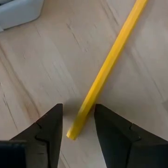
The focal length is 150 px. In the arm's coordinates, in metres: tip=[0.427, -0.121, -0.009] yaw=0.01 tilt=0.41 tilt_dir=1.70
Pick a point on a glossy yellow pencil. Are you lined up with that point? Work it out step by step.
Glossy yellow pencil: pixel (106, 75)
Where the gripper would land: (81, 111)
Error right in the picture: about 0.018 m
Error up in the picture: about 0.026 m
Picture right, in the arm's axes = (cos(yaw), sin(yaw)) = (cos(0.01), sin(0.01)) = (1.000, 0.010)
Picture up, in the arm's axes = (-sin(yaw), cos(yaw)) = (-0.010, 1.000)
Move = error right * picture right + error up * picture up = 0.018 * (1.000, 0.010) + 0.026 * (-0.010, 1.000) = (0.018, 0.026) m
Target = tip + move = (0.427, -0.121) + (0.018, 0.026) = (0.445, -0.095) m
Length of the move = sqrt(0.018^2 + 0.026^2) = 0.032 m
Lined up (within 0.02 m)? 0.032 >= 0.02, so no
